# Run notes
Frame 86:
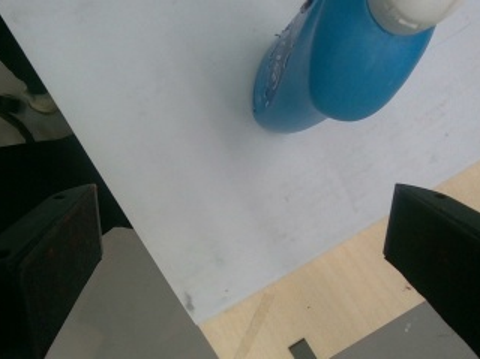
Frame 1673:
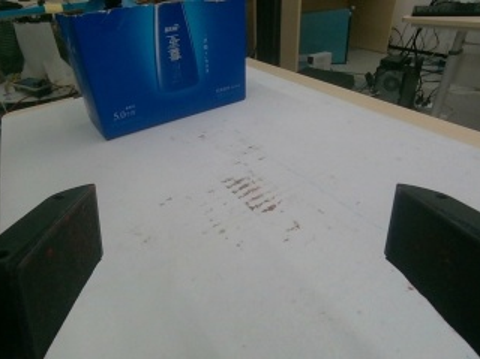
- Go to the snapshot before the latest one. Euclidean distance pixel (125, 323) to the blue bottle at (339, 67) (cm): 121
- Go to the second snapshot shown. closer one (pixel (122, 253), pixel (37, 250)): pixel (37, 250)
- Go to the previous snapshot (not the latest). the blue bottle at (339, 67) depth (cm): 16
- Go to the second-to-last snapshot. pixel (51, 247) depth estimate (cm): 7
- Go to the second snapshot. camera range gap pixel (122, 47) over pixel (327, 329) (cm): 22
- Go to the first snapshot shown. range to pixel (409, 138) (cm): 35
